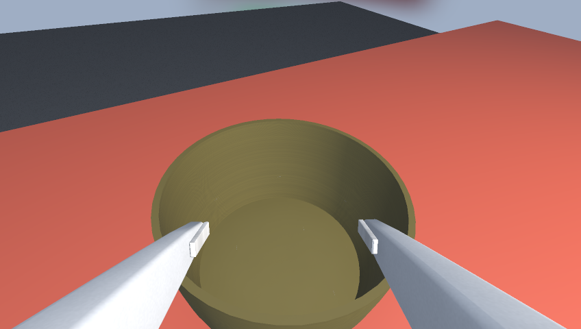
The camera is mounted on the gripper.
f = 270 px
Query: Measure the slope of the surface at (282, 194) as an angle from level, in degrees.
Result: 76°
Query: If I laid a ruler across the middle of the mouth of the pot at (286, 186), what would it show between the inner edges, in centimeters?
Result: 17 centimetres
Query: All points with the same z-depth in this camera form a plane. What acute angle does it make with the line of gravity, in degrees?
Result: 42°
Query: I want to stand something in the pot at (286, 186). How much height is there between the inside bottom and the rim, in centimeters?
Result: 10 centimetres
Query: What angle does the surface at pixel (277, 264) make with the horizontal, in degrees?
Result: 0°
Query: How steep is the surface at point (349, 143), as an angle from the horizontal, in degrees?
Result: 90°
